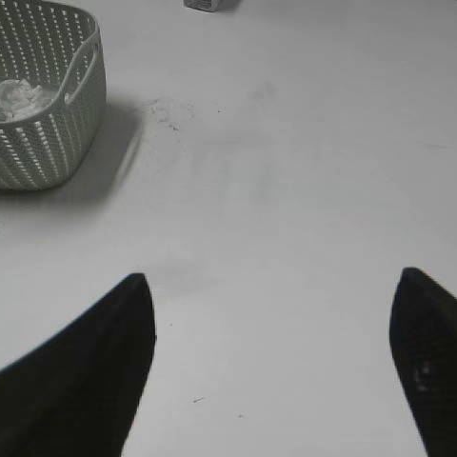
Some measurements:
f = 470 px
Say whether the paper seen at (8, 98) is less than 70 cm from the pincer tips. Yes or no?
yes
